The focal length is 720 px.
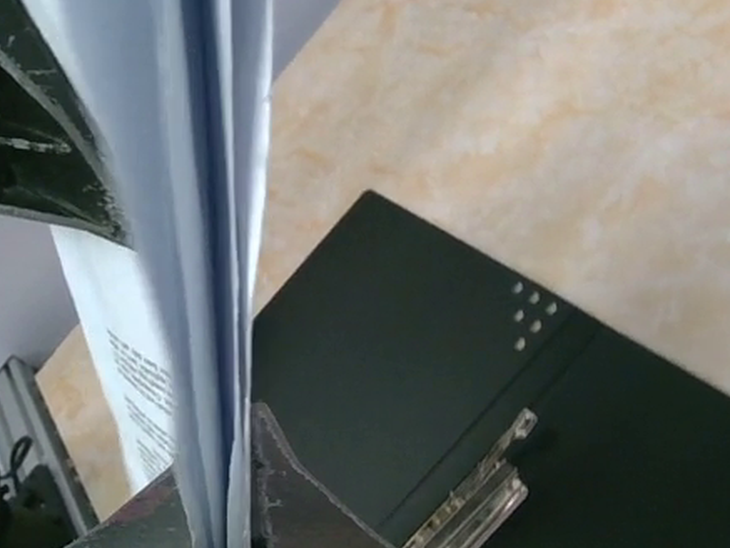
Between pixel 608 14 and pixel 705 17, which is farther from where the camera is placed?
pixel 608 14

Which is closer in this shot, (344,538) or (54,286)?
(344,538)

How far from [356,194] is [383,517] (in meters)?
0.291

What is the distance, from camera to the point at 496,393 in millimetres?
465

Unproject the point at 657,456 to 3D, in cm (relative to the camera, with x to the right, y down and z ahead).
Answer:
(15.0, 9.6, 39.6)

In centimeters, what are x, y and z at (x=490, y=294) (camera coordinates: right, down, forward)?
(8.2, 1.5, 50.8)

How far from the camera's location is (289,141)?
742 millimetres

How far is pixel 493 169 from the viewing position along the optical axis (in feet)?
1.871

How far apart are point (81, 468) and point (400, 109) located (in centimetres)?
44.8

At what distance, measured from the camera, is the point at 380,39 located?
750 mm

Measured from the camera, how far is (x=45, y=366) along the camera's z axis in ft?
2.551

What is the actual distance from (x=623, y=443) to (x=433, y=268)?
192 millimetres

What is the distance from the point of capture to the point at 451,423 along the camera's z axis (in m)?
0.468

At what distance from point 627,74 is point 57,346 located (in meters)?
0.625

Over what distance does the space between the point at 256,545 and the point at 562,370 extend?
0.394 meters

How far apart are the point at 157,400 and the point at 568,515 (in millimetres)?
259

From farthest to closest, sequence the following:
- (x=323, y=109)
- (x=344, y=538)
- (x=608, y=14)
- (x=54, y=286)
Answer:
(x=54, y=286), (x=323, y=109), (x=608, y=14), (x=344, y=538)

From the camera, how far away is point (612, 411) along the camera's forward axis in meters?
0.421

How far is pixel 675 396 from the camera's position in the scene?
0.408 meters

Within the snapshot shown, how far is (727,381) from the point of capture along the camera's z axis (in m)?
0.399

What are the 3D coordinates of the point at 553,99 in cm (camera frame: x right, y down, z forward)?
(13.8, -13.0, 57.5)

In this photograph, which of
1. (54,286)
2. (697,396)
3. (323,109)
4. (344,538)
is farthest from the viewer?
(54,286)

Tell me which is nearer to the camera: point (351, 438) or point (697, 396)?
point (697, 396)
